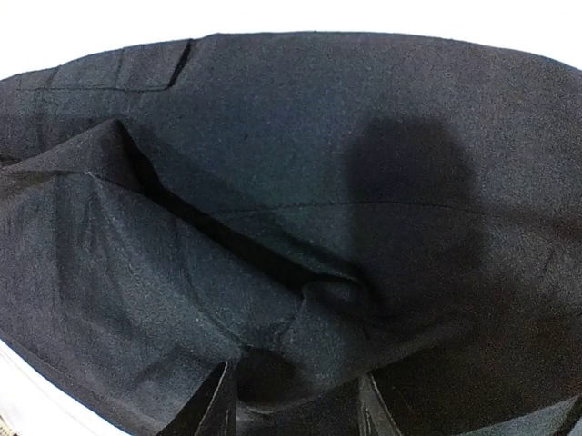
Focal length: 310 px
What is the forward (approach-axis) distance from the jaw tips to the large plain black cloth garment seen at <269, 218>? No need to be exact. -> 1 inch
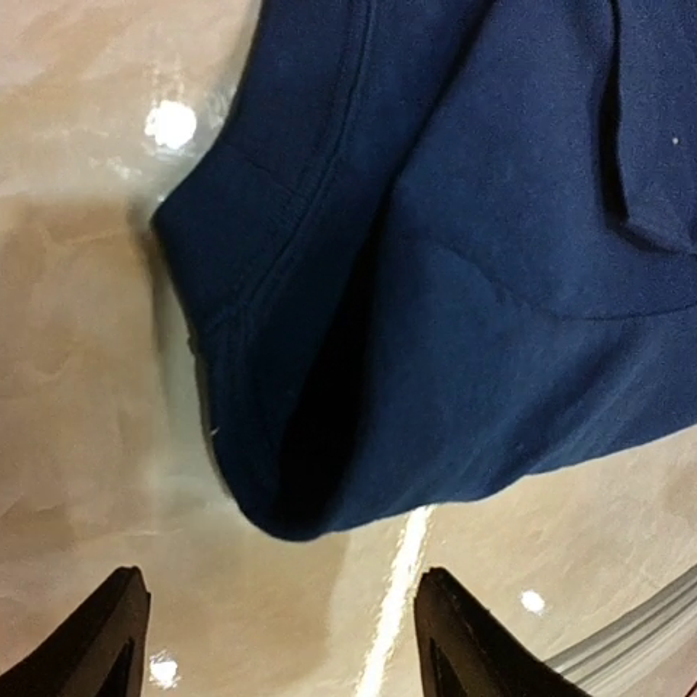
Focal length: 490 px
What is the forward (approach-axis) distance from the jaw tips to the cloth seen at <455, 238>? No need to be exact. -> 2 inches
